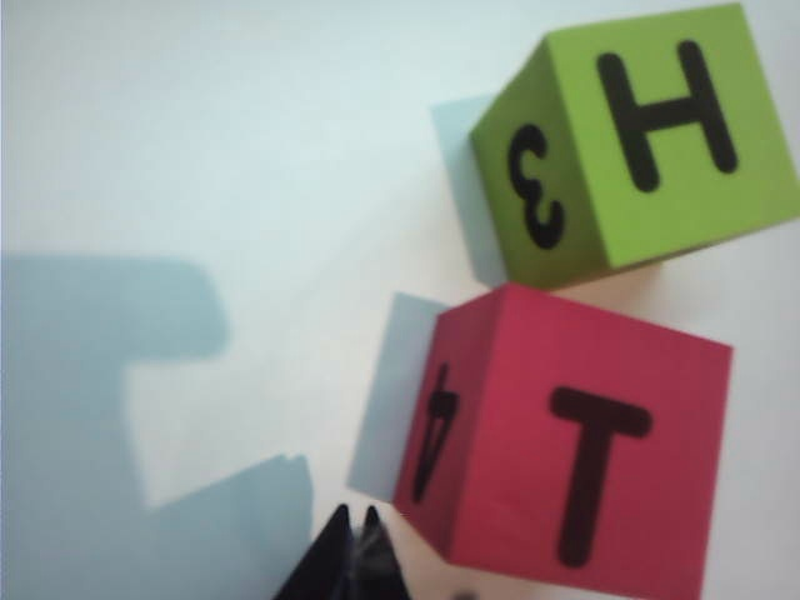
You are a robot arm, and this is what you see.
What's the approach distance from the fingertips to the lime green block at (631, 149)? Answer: 5.3 centimetres.
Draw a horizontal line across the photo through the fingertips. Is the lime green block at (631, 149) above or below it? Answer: The lime green block at (631, 149) appears above the fingertips in the photo.
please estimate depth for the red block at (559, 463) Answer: 10.3 centimetres.
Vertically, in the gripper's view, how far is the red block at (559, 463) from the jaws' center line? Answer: Looks like 0.4 centimetres up.
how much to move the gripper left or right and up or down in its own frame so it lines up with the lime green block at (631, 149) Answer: Move 5.4 centimetres right and 5.0 centimetres up.
